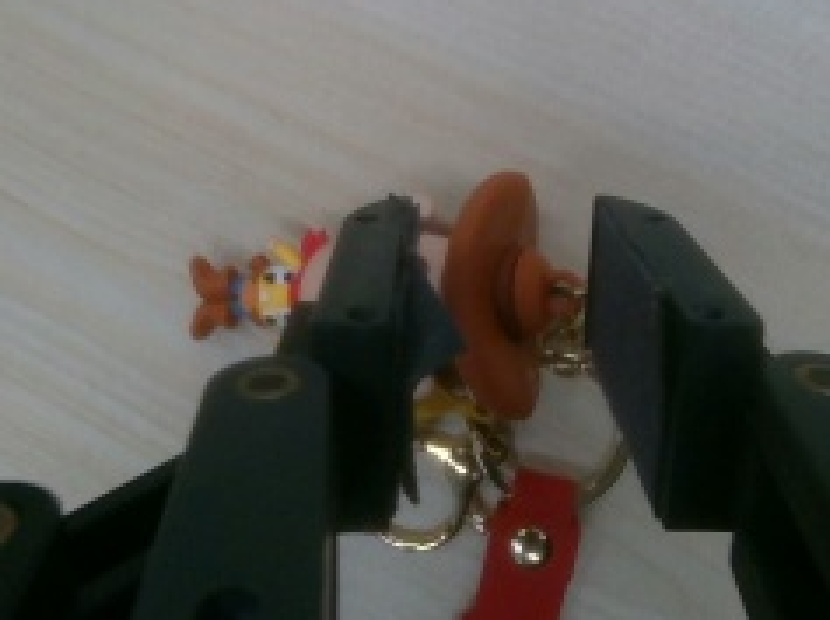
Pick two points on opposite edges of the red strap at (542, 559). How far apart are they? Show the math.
True size ≈ 1.7 cm
Opposite edges: (488, 544), (572, 568)
Size in the image = √((572 − 488)² + (568 − 544)²) = 87 px
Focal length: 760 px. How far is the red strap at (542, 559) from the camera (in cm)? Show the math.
Distance = focal length × true size / size in the image = 760 × 1.7 / 87 = 14.9 cm
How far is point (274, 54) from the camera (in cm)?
15.1
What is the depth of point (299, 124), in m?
0.151
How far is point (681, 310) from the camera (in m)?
0.074
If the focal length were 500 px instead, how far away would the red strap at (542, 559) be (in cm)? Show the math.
Distance = focal length × true size / size in the image = 500 × 1.7 / 87 = 9.8 cm
